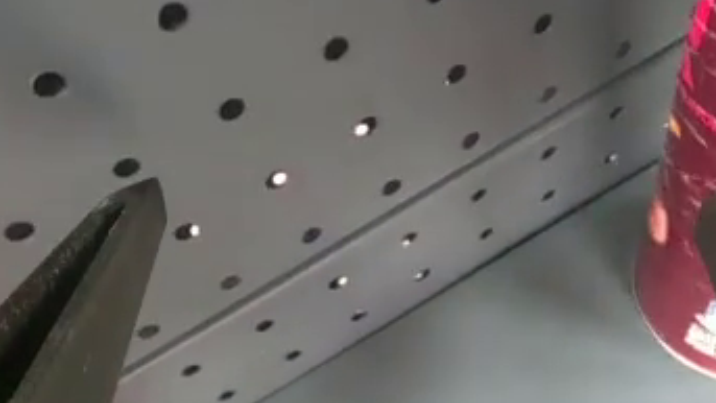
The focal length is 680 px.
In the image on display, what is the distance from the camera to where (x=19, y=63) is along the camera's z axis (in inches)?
4.68

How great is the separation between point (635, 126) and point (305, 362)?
0.134 m

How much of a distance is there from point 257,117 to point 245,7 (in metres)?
0.027

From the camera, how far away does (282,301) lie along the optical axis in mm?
200

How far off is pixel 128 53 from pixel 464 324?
0.148 metres

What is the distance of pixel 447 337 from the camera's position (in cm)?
23.1

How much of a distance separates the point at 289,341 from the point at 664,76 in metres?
0.143

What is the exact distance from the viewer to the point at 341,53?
5.90 inches

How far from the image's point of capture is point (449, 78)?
17.3 centimetres

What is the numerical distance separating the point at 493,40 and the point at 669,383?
0.121 m

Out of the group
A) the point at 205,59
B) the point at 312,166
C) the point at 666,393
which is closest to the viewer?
the point at 205,59

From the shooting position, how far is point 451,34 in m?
0.161

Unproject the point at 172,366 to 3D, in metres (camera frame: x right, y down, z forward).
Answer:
(-0.053, 0.048, 0.196)

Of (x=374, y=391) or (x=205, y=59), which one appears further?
(x=374, y=391)

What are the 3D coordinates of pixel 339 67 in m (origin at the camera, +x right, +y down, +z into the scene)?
(-0.004, -0.029, 0.152)

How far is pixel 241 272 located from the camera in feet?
0.601

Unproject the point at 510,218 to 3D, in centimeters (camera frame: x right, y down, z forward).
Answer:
(5.2, 0.6, 22.9)

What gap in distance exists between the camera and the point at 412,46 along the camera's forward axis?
157 mm

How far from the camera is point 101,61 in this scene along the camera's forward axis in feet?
0.412

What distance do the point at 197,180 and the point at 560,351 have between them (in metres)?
0.132

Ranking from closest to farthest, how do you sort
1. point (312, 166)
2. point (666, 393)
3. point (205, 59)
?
point (205, 59)
point (312, 166)
point (666, 393)

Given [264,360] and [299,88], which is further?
[264,360]

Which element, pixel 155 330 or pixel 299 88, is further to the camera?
pixel 155 330
